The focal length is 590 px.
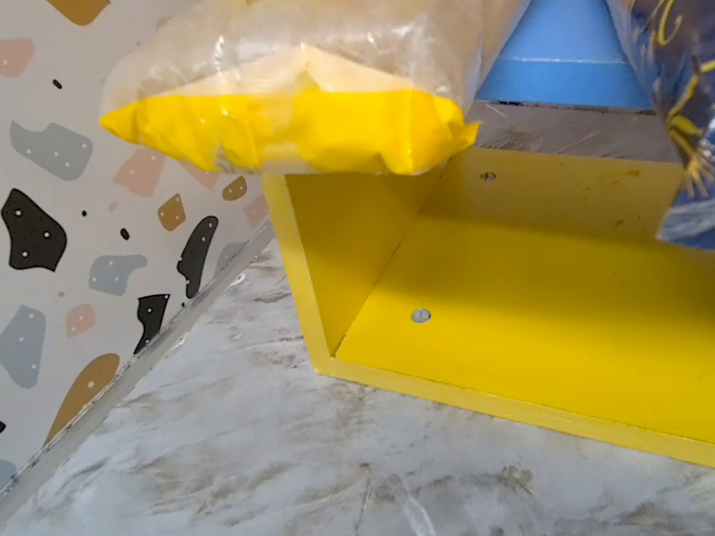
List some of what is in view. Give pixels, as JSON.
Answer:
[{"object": "clear yellow-ended pack", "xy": [333, 25]}]

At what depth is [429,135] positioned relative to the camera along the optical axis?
0.108 metres

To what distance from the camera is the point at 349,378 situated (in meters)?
0.278

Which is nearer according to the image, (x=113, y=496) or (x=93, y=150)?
(x=113, y=496)

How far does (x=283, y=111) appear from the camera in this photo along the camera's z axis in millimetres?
120

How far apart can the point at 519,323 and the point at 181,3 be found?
0.287 metres

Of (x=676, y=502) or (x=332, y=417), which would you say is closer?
(x=676, y=502)

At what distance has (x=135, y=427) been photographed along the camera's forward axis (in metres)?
0.281

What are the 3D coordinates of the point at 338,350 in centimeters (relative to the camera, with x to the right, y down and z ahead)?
(-0.7, 3.6, 27.9)

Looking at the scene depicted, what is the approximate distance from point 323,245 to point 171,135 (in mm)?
126

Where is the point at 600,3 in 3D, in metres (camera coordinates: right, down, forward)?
(0.079, -0.080, 0.186)

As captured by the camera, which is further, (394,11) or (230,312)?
(230,312)

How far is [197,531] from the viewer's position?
0.769 feet

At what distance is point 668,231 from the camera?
3.31 inches

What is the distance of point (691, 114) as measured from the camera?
3.33 inches

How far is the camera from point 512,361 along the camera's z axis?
0.256 meters

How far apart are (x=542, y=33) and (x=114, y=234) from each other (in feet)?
0.939

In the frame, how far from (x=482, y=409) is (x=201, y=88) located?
0.176 metres
